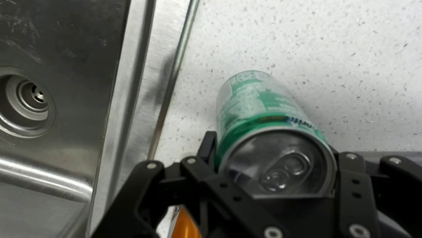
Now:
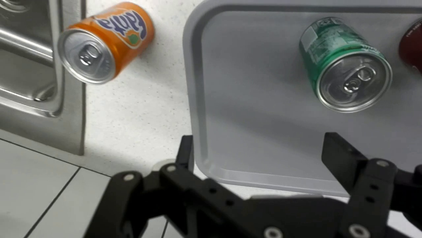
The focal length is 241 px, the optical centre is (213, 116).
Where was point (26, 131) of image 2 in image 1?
out of view
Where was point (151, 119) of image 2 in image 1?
out of view
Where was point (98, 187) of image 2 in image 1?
out of view
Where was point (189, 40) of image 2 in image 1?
hidden
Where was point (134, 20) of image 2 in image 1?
hidden
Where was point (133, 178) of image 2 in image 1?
on the gripper
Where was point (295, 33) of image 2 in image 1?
hidden
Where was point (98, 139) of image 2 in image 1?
out of view
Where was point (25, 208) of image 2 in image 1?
out of view
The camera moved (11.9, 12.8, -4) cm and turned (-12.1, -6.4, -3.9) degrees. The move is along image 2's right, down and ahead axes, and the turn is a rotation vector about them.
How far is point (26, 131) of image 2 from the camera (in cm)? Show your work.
In image 1: out of view, so can't triangulate
Depth: about 45.2 cm
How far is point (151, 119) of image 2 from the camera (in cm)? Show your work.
In image 1: out of view, so can't triangulate
Depth: about 38.9 cm
